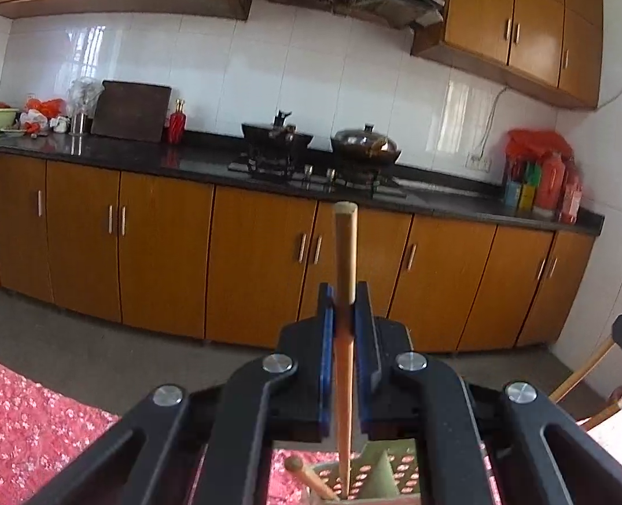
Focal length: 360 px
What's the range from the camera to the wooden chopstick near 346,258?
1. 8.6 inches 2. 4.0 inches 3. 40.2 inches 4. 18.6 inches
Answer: 2. 4.0 inches
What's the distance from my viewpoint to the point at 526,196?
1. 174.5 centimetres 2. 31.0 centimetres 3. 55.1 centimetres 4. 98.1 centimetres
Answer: 1. 174.5 centimetres
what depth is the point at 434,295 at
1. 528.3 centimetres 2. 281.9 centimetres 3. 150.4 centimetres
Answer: 3. 150.4 centimetres
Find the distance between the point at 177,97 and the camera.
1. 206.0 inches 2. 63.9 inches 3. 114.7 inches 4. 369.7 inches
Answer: 2. 63.9 inches
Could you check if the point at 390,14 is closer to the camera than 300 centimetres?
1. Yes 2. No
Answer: 1. Yes
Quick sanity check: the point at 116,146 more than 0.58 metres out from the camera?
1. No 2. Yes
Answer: 2. Yes
